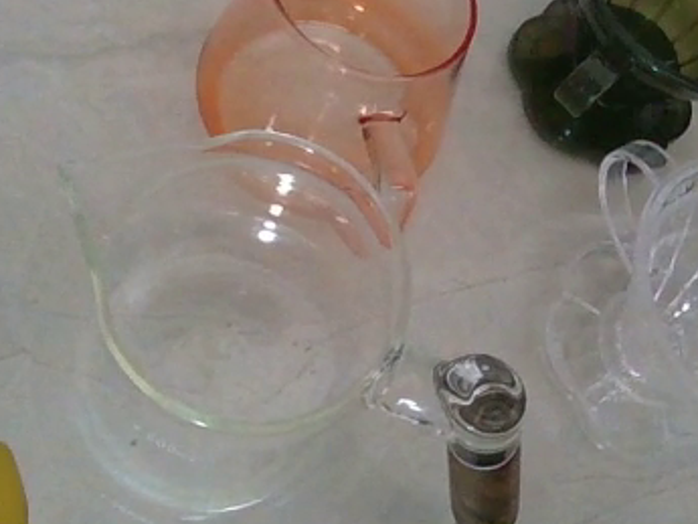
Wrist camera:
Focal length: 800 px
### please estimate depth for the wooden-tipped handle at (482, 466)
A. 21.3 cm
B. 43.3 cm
A. 21.3 cm

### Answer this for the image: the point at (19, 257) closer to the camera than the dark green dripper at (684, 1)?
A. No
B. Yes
B. Yes

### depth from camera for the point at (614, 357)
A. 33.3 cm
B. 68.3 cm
A. 33.3 cm

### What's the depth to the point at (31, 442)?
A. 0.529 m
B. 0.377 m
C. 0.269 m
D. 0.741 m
C. 0.269 m

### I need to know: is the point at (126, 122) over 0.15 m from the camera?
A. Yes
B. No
A. Yes

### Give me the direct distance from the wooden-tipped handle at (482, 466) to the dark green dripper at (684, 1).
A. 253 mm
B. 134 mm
A. 253 mm

